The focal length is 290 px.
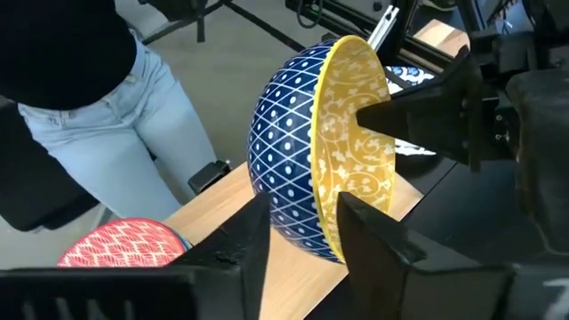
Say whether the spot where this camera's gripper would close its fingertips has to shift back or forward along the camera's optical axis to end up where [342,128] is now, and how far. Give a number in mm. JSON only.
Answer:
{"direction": "forward", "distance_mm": 104}

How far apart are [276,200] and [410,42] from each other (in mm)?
565

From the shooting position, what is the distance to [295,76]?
5.21 inches

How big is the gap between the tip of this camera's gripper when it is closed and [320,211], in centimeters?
1.0

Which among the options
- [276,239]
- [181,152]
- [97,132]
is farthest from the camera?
[181,152]

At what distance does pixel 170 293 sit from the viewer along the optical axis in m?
0.036

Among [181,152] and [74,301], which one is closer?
[74,301]

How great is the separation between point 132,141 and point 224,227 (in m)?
0.778

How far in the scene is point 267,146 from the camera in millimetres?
129

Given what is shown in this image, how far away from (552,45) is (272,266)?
301mm

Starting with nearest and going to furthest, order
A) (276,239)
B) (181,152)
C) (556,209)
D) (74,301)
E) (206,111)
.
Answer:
(74,301) < (556,209) < (276,239) < (181,152) < (206,111)

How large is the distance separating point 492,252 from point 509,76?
304mm

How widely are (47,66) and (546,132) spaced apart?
727 millimetres

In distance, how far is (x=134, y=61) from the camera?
0.708 m

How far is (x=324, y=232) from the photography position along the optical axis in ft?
0.399

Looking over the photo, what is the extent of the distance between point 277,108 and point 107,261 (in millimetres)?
219

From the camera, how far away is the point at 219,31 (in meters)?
1.975

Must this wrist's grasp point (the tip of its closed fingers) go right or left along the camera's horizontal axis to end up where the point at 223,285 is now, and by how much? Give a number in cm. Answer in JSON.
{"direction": "left", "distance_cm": 2.1}

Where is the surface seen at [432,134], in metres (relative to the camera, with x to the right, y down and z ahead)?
(0.092, -0.016, 0.179)

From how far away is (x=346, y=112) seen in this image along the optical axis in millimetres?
208

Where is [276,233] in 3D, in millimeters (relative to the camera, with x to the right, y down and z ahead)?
(-10, 90, 355)

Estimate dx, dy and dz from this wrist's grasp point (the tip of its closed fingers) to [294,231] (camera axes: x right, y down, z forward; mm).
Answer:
(-6, 14, 23)

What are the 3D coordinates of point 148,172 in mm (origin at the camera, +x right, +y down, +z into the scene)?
(-367, 36, 777)

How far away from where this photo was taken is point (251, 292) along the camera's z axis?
0.229 feet

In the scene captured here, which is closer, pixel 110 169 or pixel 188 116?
pixel 110 169

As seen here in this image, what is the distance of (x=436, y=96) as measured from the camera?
17.1 cm
